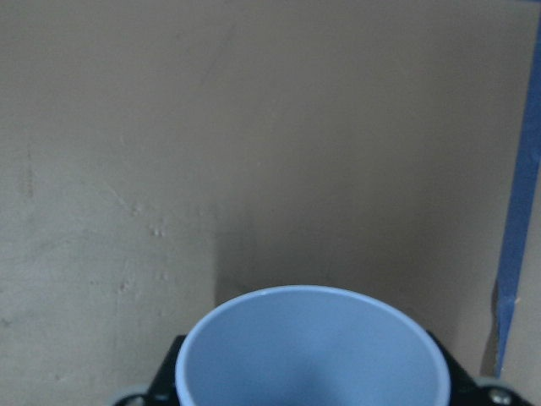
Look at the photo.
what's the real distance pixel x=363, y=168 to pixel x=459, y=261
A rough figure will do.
6 centimeters.
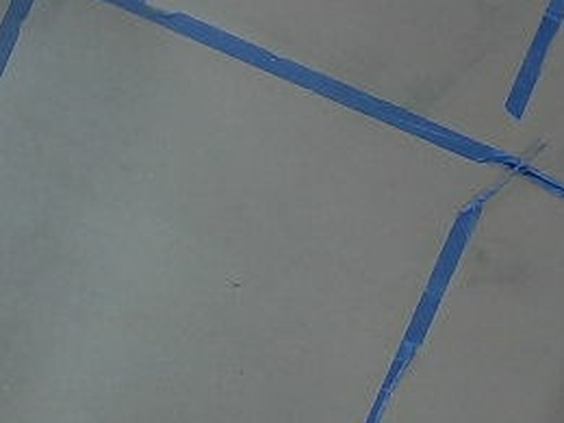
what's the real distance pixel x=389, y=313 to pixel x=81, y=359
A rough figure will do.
16 centimeters.
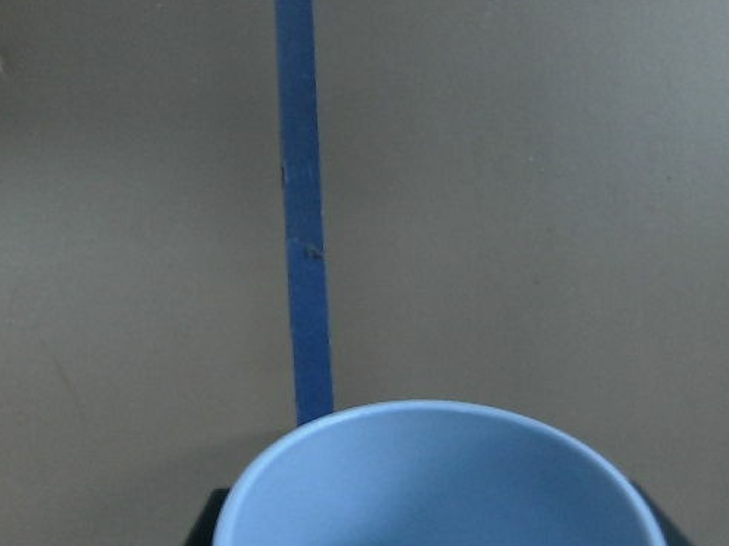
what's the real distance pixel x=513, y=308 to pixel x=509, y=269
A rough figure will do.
1 centimeter.
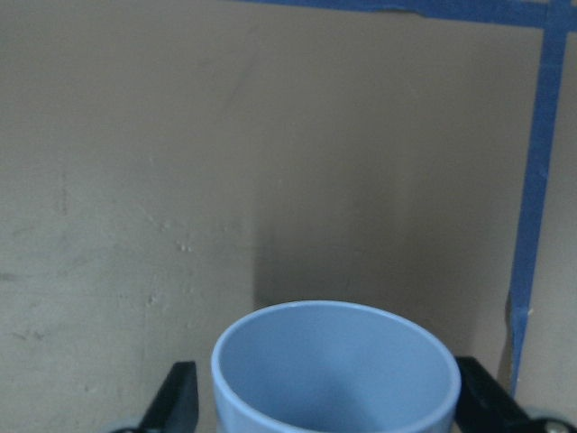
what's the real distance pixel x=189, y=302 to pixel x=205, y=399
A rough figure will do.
4 centimeters.
